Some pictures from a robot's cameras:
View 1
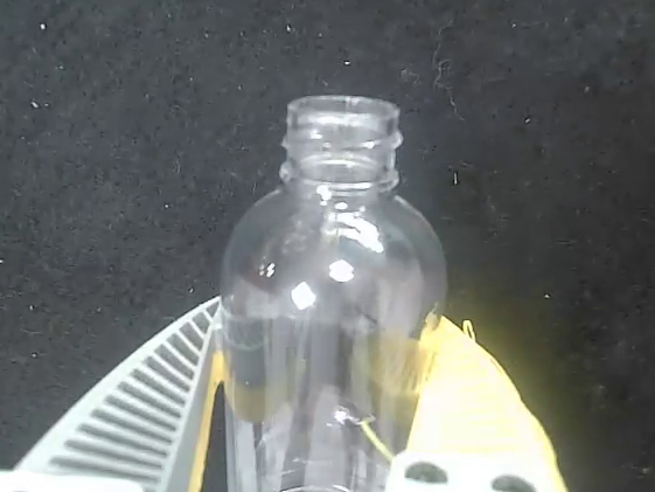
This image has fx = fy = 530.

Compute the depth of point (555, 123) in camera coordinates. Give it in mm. about 148 mm
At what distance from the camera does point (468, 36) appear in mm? about 145 mm
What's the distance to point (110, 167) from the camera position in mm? about 157 mm
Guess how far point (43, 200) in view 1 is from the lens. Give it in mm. about 160 mm
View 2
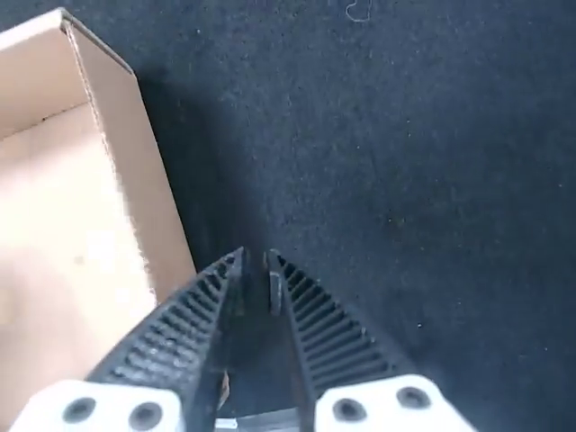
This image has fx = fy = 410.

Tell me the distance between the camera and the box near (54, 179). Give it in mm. about 194 mm
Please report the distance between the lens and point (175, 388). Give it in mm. about 79 mm
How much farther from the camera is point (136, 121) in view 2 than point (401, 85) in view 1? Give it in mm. 25 mm
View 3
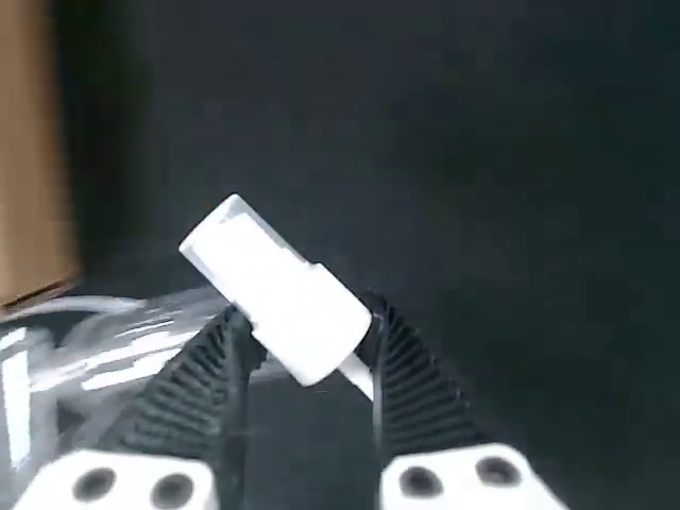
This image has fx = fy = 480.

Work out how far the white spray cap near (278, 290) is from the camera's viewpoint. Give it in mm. about 121 mm
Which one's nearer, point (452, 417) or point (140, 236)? point (452, 417)
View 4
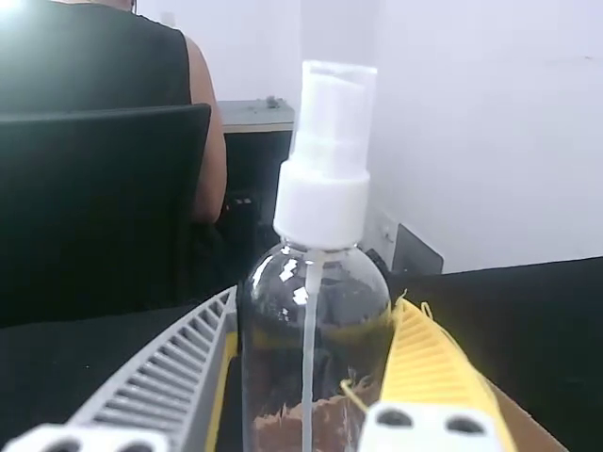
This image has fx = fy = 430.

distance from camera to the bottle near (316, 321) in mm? about 109 mm
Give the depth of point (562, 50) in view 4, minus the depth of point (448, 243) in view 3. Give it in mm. 524 mm
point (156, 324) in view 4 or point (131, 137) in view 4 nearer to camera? point (156, 324) in view 4
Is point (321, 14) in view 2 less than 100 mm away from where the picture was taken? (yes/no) no
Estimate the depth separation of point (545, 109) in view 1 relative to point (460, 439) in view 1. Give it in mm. about 58 mm
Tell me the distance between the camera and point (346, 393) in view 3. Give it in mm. about 223 mm
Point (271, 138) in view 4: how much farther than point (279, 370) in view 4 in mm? about 1447 mm
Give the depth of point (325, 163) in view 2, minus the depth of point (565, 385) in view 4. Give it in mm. -182 mm
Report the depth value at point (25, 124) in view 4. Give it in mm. about 515 mm
